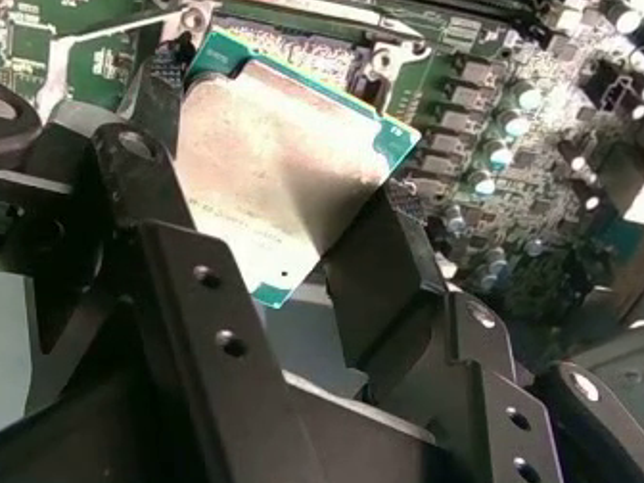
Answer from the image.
<question>Can you estimate how far the spot at (x=495, y=380) is from the cpu at (x=278, y=165)?
Options: 12.6 centimeters | 2.8 centimeters | 1.3 centimeters | 6.0 centimeters</question>
<answer>6.0 centimeters</answer>
<question>which of the spot at (x=495, y=380) and the spot at (x=330, y=286) does the camera see from farther away
Options: the spot at (x=330, y=286) | the spot at (x=495, y=380)</question>
<answer>the spot at (x=330, y=286)</answer>
<question>Is the spot at (x=253, y=405) more in the foreground than the cpu at (x=278, y=165)?
Options: Yes | No</question>
<answer>Yes</answer>
<question>What's the depth to the spot at (x=386, y=171)?
Options: 7.9 centimeters | 14.7 centimeters</question>
<answer>14.7 centimeters</answer>
<question>Find the depth of the spot at (x=280, y=209).
Options: 14.9 centimeters | 30.1 centimeters | 7.4 centimeters</question>
<answer>14.9 centimeters</answer>
